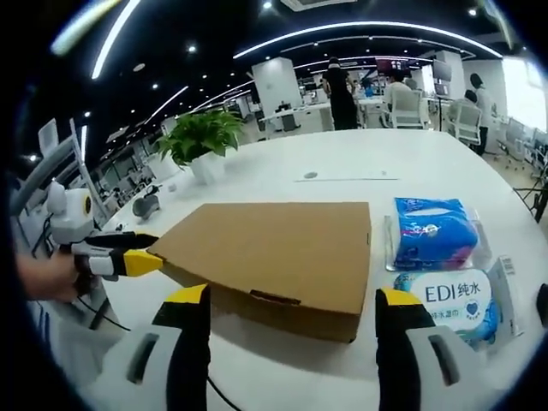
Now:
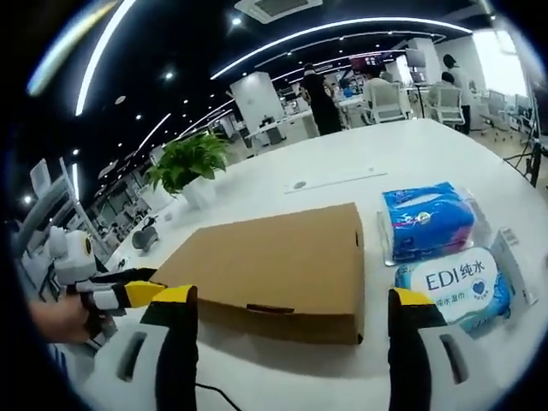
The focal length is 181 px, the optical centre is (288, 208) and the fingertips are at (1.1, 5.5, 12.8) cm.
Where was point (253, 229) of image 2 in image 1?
[262, 213]
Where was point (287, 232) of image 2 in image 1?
[298, 221]
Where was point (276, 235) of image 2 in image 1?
[287, 222]
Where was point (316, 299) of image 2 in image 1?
[323, 293]
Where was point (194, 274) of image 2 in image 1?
[197, 250]
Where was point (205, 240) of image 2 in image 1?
[210, 216]
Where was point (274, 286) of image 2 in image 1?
[281, 274]
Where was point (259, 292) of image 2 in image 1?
[263, 278]
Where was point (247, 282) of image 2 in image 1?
[252, 266]
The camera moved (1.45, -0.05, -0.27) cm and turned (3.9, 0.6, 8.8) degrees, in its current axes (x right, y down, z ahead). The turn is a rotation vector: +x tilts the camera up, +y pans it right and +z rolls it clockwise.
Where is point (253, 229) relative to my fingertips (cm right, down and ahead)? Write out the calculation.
Same point in image 1: (262, 213)
Lens distortion: small
With the camera's turn undone = (262, 213) rotated by (-3.9, -0.6, -8.8) degrees = (262, 229)
Disparity in x = 262 − 253 = 9 px, too small to triangulate
Depth ≈ 25.1 cm
Right of the camera ≈ -5.0 cm
Down from the camera ≈ 3.0 cm
From the fingertips = (right, down, depth) − fingertips = (-5.0, 3.0, 25.1) − (1.1, 5.5, 12.8) = (-6.1, -2.5, 12.3) cm
Would the fingertips close on that exact spot? no
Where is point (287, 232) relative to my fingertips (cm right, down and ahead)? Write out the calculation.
Same point in image 1: (298, 221)
Lens distortion: small
With the camera's turn undone = (298, 221) rotated by (-3.9, -0.6, -8.8) degrees = (299, 232)
Disparity in x = 299 − 287 = 12 px
Pixels from centre = 299 − 288 = 11 px
Depth = (focal length × move right − pixels from centre × move ahead) ÷ disparity = (181 × 1.45 − 11 × (-0.27)) ÷ 12 = (262.45 − (-2.97)) ÷ 12 = 265.42 ÷ 12 = 22.1 cm
Right of the camera = (x − centre x) × depth ÷ focal length = (287 − 288) × 22.1 ÷ 181 = -0.1 cm
Down from the camera = (y − centre y) × depth ÷ focal length = (232 − 208) × 22.1 ÷ 181 = 2.9 cm
From the fingertips = (right, down, depth) − fingertips = (-0.1, 2.9, 22.1) − (1.1, 5.5, 12.8) = (-1.2, -2.6, 9.3) cm
Would the fingertips close on that exact spot? no
